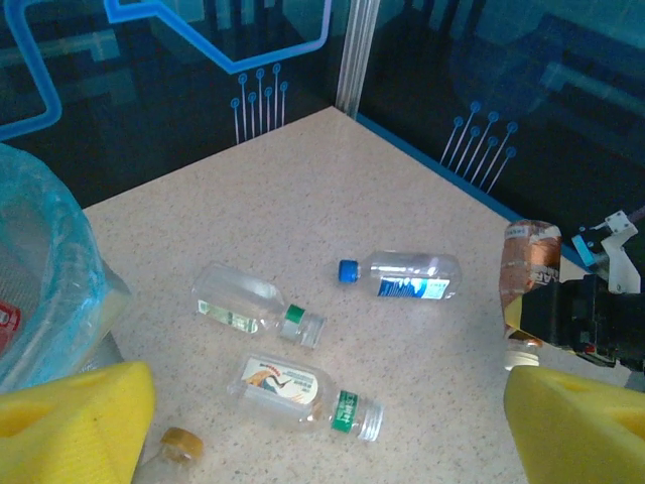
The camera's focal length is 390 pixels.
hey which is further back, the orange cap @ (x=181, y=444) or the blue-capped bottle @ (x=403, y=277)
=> the blue-capped bottle
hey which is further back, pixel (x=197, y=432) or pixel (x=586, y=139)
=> pixel (x=586, y=139)
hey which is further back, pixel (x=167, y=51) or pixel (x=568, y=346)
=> pixel (x=167, y=51)
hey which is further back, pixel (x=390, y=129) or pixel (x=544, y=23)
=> pixel (x=390, y=129)
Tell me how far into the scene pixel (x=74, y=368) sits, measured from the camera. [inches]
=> 7.8 inches
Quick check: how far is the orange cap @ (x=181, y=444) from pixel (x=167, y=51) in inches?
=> 19.6 inches
